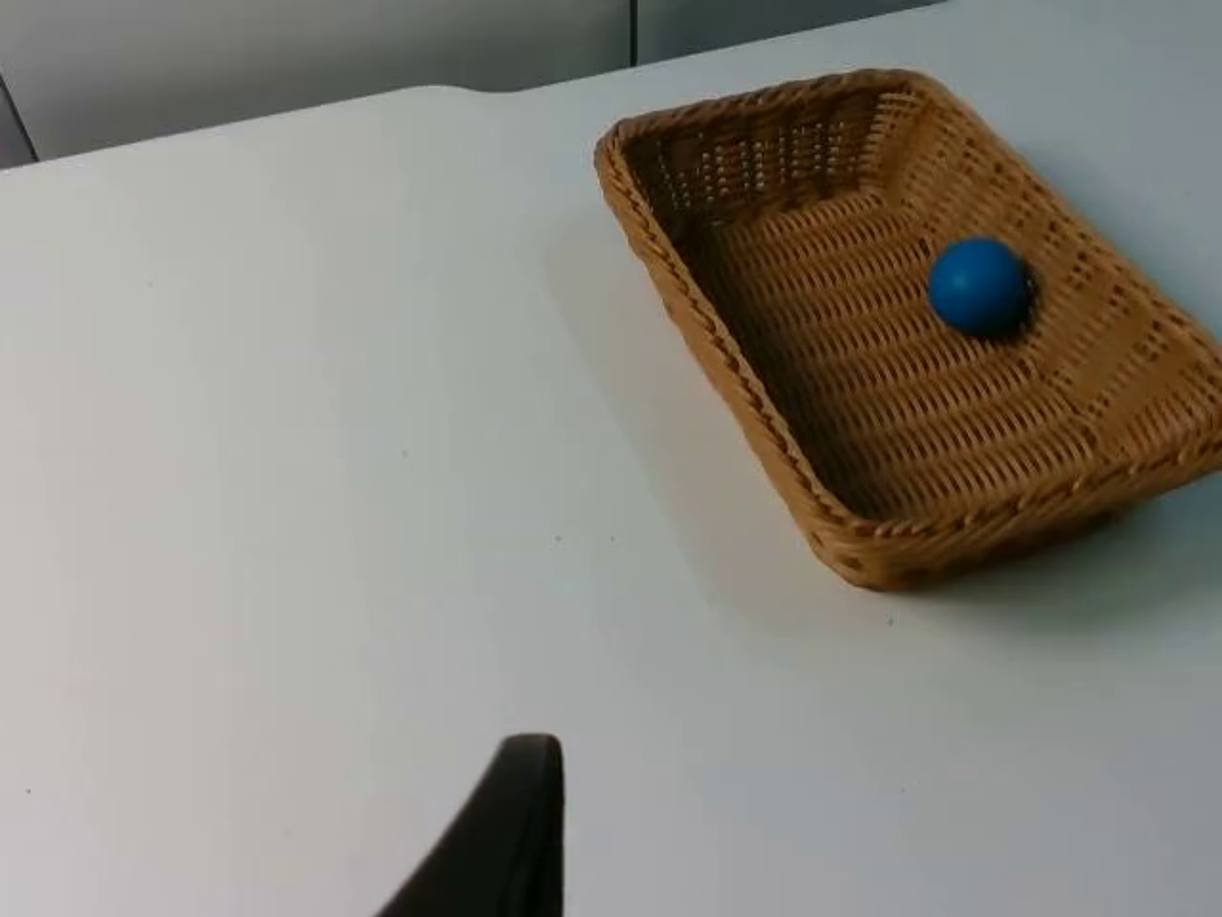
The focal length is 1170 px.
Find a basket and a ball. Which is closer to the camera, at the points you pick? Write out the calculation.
Basket: at (701, 331), depth ≈ 50.3 cm
Ball: at (978, 285), depth ≈ 56.4 cm
Depths: 50.3 < 56.4
Closer to the camera: basket
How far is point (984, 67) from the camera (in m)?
0.76
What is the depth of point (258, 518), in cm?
50.8
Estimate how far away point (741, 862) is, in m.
0.40
